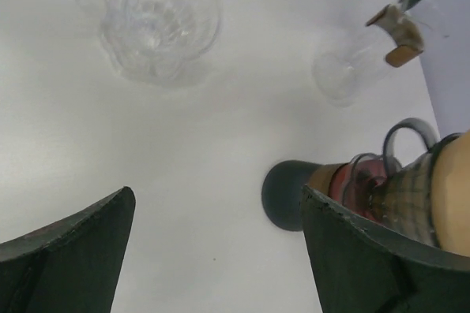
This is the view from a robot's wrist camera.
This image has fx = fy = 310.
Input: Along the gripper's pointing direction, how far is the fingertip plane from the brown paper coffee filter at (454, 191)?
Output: 0.7 in
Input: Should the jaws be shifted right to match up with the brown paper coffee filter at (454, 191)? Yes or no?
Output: yes
